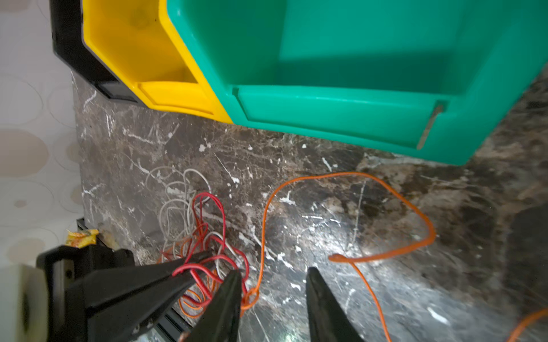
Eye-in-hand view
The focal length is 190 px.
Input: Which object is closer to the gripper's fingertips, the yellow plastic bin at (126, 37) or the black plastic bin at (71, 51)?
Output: yellow plastic bin
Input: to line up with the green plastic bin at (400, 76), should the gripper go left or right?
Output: right
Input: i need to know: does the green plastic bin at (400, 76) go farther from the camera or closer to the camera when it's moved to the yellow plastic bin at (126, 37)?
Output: farther
